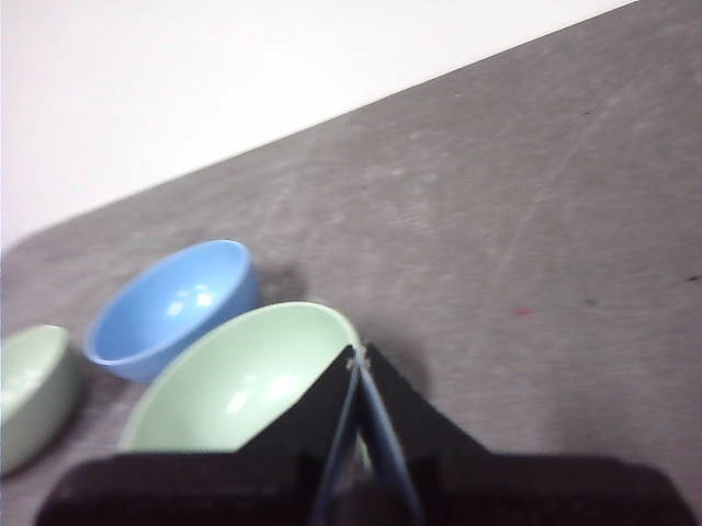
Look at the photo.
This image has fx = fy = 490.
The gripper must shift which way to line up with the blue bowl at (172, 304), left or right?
left
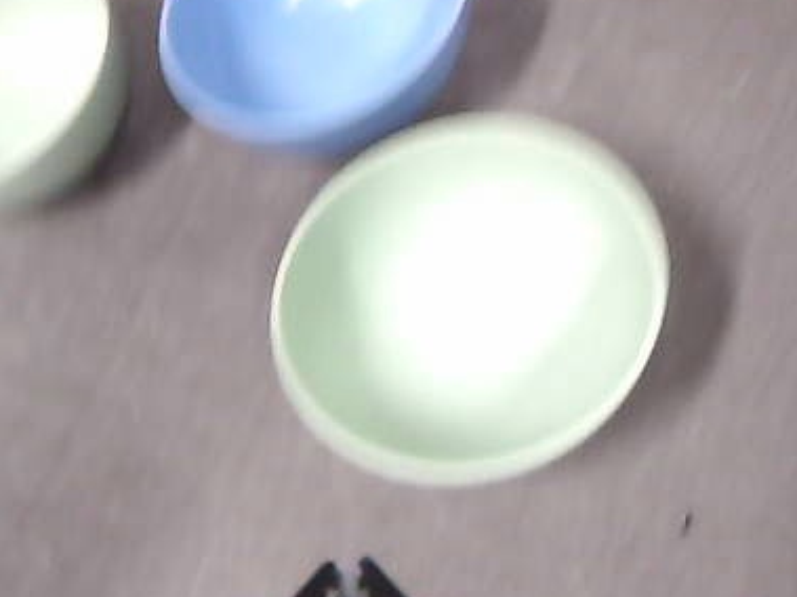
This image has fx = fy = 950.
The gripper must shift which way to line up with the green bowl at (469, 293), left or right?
right
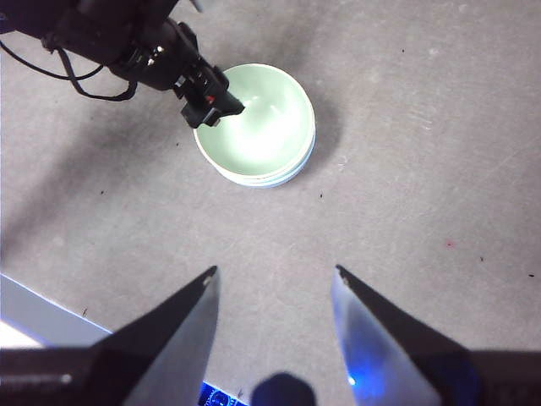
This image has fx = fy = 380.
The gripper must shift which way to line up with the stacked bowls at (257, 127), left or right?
left
